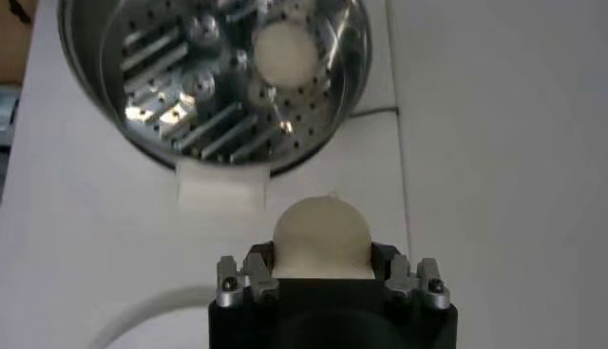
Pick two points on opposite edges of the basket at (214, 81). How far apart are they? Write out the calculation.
Real size ≈ 26.0 cm
Edges: (82, 87), (365, 87)
Size in pixels = 365 - 82 = 283 px
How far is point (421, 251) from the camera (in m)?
0.510
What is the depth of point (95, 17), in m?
0.325
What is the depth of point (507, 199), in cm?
34.0
